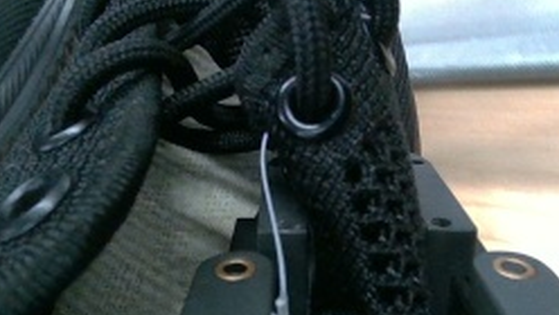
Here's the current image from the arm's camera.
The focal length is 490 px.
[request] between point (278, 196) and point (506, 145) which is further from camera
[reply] Point (506, 145)
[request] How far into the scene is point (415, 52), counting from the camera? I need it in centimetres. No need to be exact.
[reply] 26 centimeters
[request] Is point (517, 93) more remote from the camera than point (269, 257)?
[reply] Yes
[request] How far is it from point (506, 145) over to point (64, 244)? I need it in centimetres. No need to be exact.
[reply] 18 centimeters
